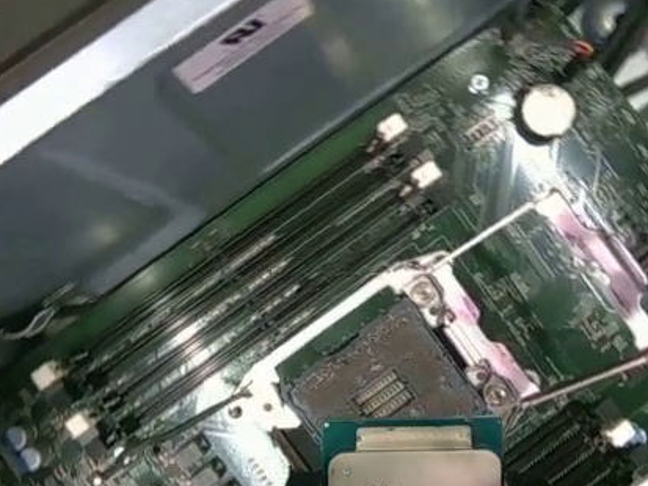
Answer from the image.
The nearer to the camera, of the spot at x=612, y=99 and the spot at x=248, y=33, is the spot at x=248, y=33.
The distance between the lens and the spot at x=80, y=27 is 88mm.
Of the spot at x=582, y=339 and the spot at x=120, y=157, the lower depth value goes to the spot at x=120, y=157.
